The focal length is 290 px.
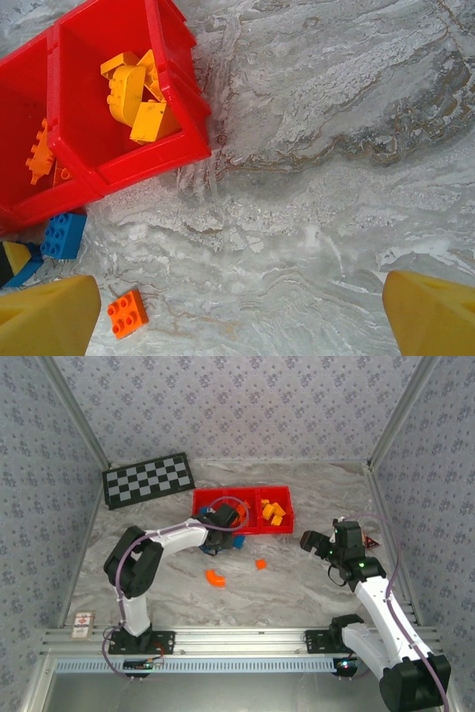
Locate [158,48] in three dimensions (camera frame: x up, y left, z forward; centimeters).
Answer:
(10.1, 6.2, 22.5)

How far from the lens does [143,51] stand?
33.0cm

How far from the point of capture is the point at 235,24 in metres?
0.301

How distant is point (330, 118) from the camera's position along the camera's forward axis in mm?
238

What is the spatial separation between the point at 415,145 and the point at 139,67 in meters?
0.255

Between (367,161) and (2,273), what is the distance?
34.2 cm

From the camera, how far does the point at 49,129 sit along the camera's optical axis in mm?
249

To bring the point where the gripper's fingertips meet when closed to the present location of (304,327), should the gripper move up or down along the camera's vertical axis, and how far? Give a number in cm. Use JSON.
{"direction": "down", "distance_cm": 7.4}

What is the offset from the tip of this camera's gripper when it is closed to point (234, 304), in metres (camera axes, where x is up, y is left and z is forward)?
(-0.067, 0.005, 0.141)

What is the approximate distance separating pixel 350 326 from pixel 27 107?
0.419m

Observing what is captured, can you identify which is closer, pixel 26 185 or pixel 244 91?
pixel 244 91

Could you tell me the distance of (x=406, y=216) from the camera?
0.201 m

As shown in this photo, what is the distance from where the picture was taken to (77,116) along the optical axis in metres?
0.264

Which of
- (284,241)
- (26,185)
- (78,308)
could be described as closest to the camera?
(78,308)

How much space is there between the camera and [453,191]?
0.194m

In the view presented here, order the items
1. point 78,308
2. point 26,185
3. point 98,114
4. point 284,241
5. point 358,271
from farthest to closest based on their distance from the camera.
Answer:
point 26,185
point 98,114
point 284,241
point 358,271
point 78,308

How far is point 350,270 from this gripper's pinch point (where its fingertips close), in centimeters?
14.2

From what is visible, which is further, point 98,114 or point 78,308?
point 98,114

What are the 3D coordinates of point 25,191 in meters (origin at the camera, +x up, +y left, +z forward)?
(-0.015, 0.237, 0.319)

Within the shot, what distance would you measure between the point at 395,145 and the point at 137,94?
0.240 metres

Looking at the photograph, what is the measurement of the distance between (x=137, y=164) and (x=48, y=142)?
76 mm

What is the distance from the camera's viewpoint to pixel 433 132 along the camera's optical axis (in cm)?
20.7

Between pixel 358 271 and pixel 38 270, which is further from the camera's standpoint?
pixel 38 270

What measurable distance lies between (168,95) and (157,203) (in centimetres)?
11.5

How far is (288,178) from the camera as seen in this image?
9.48 inches

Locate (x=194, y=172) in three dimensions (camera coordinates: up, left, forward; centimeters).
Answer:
(0.6, 4.2, 27.8)

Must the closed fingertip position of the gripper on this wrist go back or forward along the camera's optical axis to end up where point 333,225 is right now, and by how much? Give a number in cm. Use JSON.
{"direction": "forward", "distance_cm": 12.5}
